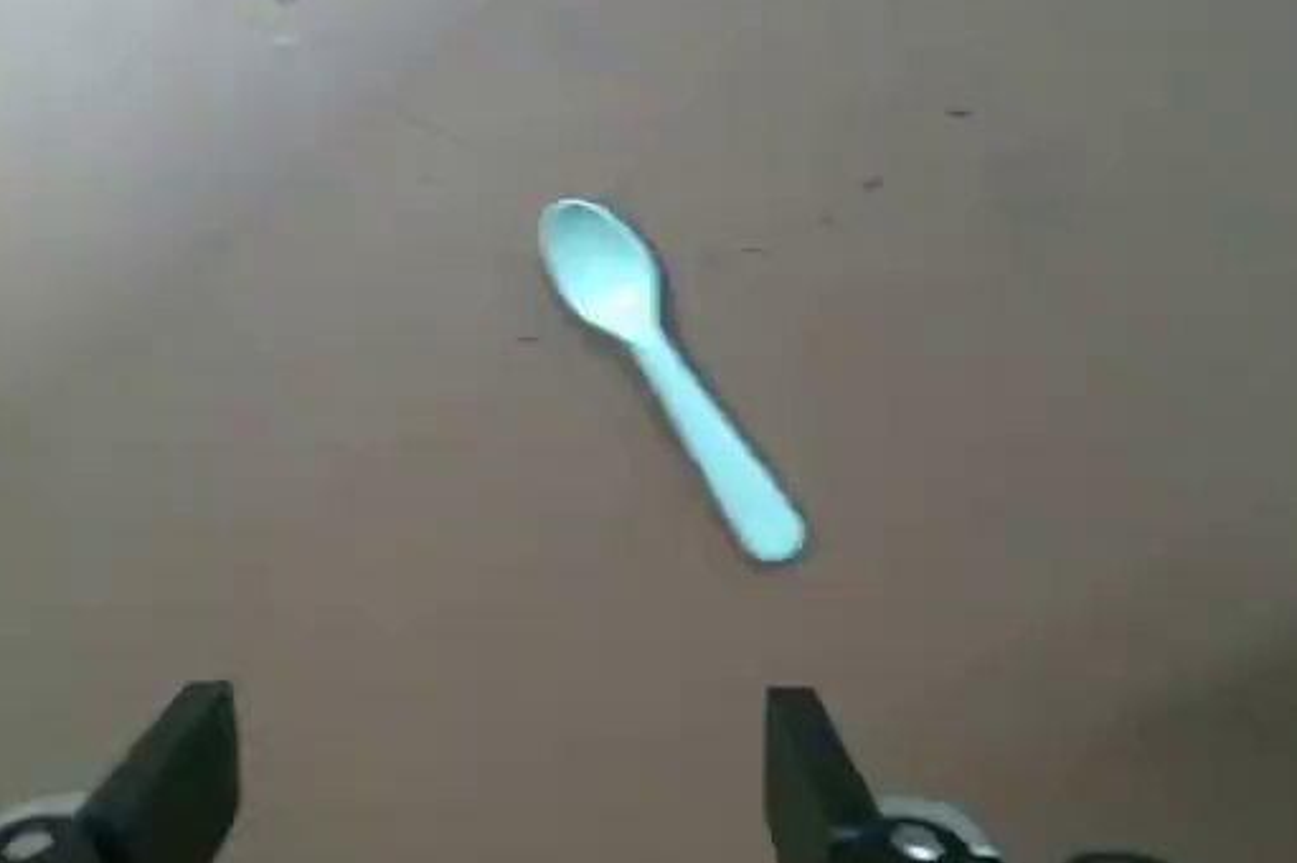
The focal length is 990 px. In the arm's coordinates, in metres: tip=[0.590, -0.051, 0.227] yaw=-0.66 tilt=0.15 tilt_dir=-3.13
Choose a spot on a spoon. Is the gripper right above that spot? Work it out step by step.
Spoon: at (663, 379)
Where the gripper would land: (608, 386)
Offset right in the picture: about 0.021 m
Offset up in the picture: about 0.005 m
Picture right, in the arm's axes = (cos(yaw), sin(yaw)) = (cos(-0.66), sin(-0.66)) = (0.790, -0.613)
Picture up, in the arm's axes = (-sin(yaw), cos(yaw)) = (0.613, 0.790)
Move = offset right * picture right + offset up * picture up = 0.021 * (0.790, -0.613) + 0.005 * (0.613, 0.790) = (0.020, -0.009) m
Target = tip + move = (0.590, -0.051) + (0.020, -0.009) = (0.610, -0.060) m
Distance to move = sqrt(0.020^2 + (-0.009)^2) = 0.022 m
Lined up (within 0.02 m)? 0.022 >= 0.02, so no
